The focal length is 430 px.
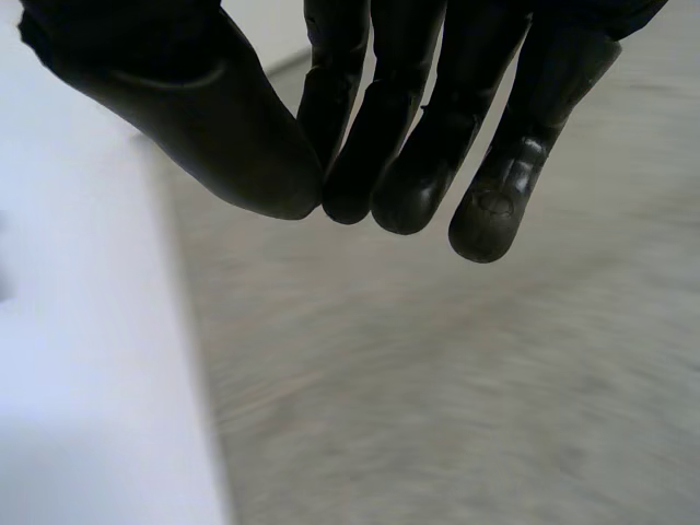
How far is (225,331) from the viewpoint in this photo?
633 millimetres

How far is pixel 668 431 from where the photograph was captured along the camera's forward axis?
456mm

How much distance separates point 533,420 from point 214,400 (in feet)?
1.343

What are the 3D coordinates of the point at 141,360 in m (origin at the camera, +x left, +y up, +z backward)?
(0.270, -0.134, -0.567)

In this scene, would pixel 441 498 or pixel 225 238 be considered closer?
pixel 441 498

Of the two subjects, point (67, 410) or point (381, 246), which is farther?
point (381, 246)

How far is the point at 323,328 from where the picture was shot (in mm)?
598

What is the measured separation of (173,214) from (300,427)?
42.8cm

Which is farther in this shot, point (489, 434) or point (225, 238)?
point (225, 238)

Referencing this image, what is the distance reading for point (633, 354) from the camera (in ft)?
1.616

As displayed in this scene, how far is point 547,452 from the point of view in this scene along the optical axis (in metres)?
0.475

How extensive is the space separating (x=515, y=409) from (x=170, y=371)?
1.472ft

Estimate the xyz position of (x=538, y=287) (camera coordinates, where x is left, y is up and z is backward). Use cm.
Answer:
(-24.6, -3.6, -54.9)

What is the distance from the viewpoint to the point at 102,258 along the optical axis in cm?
62.5

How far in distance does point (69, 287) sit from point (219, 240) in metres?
0.221

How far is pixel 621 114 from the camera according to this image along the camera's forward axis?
2.019 ft

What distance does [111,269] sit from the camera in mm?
623

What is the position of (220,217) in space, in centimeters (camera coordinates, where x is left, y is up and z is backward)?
(21.0, 7.0, -72.1)

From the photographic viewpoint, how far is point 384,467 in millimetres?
509

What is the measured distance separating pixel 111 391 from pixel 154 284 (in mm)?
189

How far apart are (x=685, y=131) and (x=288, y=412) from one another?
0.656m
